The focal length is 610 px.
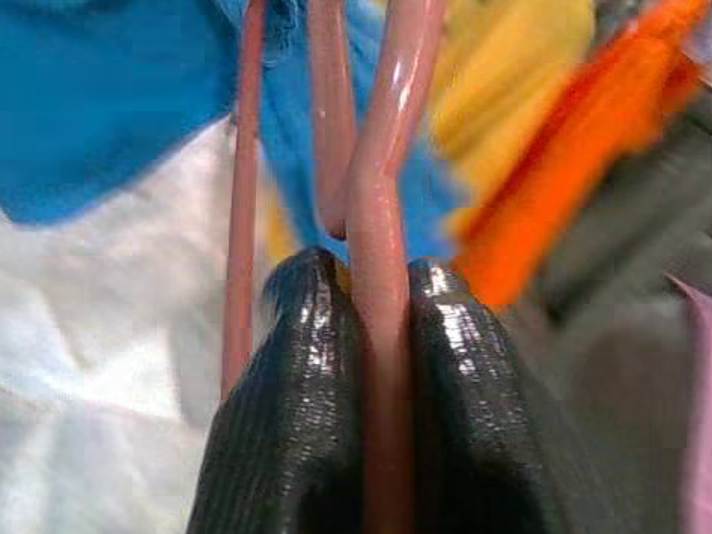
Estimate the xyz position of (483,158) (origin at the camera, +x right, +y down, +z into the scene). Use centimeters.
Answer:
(12.4, -10.5, 59.8)

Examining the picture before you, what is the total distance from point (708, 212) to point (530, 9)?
44.0cm

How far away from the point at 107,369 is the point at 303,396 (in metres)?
0.893

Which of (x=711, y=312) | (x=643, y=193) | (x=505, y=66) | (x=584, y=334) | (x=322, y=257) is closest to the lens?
(x=322, y=257)

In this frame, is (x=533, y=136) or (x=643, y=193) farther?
(x=643, y=193)

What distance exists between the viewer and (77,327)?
886 millimetres

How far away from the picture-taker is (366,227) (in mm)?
80

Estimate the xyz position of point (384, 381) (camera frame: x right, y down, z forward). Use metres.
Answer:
(0.003, 0.013, 0.071)

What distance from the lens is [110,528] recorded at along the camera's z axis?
0.755 meters

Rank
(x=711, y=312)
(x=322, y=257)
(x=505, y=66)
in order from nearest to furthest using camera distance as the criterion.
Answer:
1. (x=322, y=257)
2. (x=505, y=66)
3. (x=711, y=312)

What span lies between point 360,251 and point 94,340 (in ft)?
2.955

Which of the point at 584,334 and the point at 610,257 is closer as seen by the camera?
the point at 584,334

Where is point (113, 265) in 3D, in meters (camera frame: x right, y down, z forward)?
(-0.393, -0.002, 0.964)

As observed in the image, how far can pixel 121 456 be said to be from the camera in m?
0.809

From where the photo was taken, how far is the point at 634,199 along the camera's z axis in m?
1.007

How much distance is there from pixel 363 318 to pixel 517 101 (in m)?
0.530

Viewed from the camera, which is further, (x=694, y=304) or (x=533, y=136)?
(x=694, y=304)

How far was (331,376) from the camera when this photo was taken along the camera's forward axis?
0.064 meters

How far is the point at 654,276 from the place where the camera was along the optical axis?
836mm

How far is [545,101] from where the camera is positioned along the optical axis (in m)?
0.548

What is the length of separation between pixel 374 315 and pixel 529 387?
2.0 centimetres

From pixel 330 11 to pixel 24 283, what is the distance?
91.8 centimetres

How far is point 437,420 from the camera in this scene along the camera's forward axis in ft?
0.209
